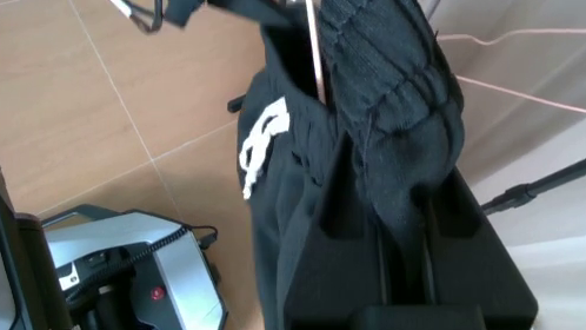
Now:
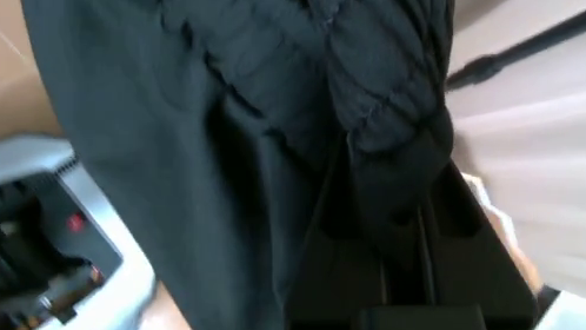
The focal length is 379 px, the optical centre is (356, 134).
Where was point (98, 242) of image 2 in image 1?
[170, 316]
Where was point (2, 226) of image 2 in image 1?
[100, 288]
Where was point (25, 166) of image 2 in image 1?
[132, 237]
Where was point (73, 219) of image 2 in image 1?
[157, 292]
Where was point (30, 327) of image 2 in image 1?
out of view
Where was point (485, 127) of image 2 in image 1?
[531, 261]
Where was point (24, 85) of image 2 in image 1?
[143, 173]
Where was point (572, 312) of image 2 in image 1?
out of view
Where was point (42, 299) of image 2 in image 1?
out of view
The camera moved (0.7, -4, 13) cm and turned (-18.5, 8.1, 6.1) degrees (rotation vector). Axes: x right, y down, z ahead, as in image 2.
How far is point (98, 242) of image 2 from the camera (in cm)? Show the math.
Match in image 1: (170, 316)
Lens distortion: small
Corrected for the turn = (170, 316) rotated by (18.5, -8.1, -6.1) degrees = (136, 210)
Parallax in x = 136 - 98 = 38 px
Pixels from centre = 136 - 356 = -220 px
Depth = (focal length * move right - pixels from centre * move ahead) / parallax = (379 * 0.7 - (-220) * 13) / 38 = (265.3 - (-2860)) / 38 = 3125.3 / 38 = 82.2 cm
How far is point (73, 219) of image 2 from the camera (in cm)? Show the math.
Match in image 1: (157, 292)
Lens distortion: small
Corrected for the turn = (157, 292) rotated by (18.5, -8.1, -6.1) degrees = (116, 191)
Parallax in x = 116 - 73 = 43 px
Pixels from centre = 116 - 356 = -240 px
Depth = (focal length * move right - pixels from centre * move ahead) / parallax = (379 * 0.7 - (-240) * 13) / 43 = (265.3 - (-3120)) / 43 = 3385.3 / 43 = 78.7 cm
